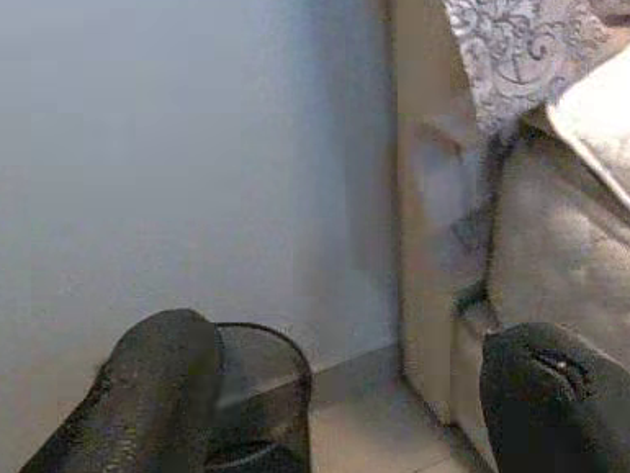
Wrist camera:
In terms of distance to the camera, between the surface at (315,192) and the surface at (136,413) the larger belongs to the surface at (315,192).
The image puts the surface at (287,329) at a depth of 887 mm.
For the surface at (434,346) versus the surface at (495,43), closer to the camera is the surface at (495,43).
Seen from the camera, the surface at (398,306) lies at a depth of 932 mm.
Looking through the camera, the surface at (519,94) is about 583 mm away.
